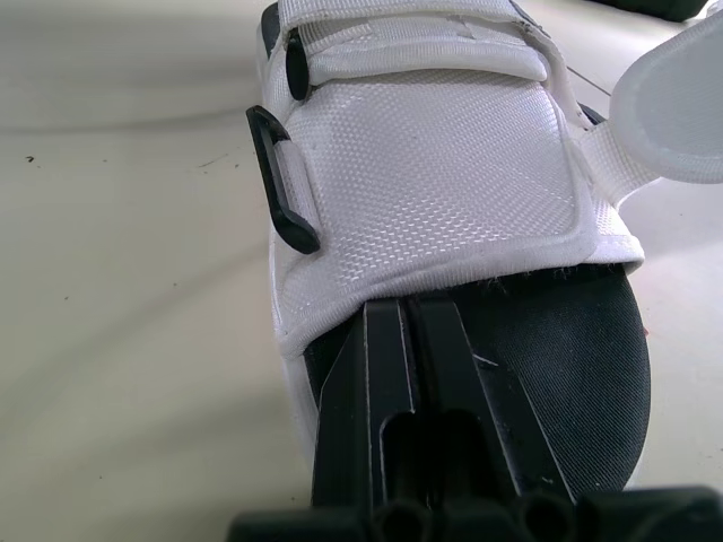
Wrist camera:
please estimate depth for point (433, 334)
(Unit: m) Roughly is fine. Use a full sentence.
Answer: Point (433, 334) has a depth from the camera of 0.07 m.
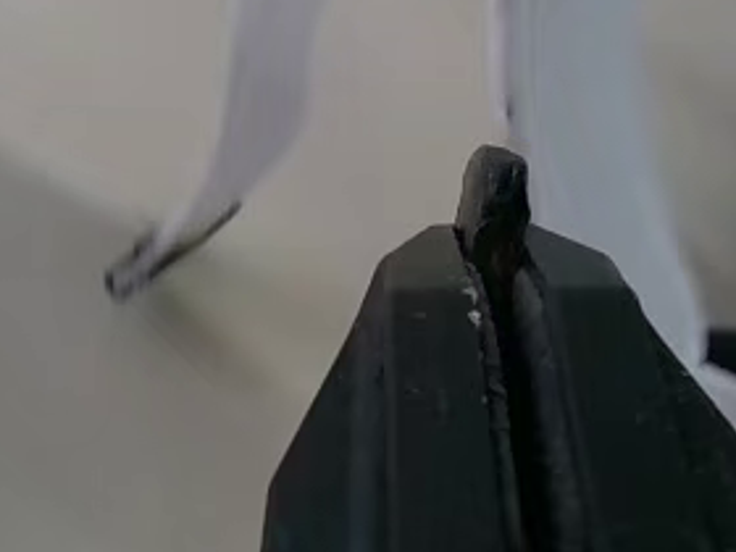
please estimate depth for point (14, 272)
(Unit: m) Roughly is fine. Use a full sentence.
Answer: Point (14, 272) has a depth from the camera of 0.15 m.
